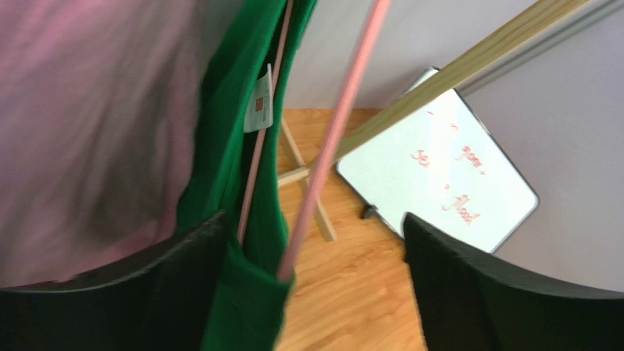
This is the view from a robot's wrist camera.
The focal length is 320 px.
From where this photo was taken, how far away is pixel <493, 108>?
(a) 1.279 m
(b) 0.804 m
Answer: (b)
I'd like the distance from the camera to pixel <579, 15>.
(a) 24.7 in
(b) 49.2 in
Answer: (a)
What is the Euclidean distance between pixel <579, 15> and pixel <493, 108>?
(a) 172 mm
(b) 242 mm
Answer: (b)
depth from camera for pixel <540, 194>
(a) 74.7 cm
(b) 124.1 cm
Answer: (a)
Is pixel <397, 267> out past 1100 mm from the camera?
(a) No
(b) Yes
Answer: (a)
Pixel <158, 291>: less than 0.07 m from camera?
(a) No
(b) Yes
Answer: (a)
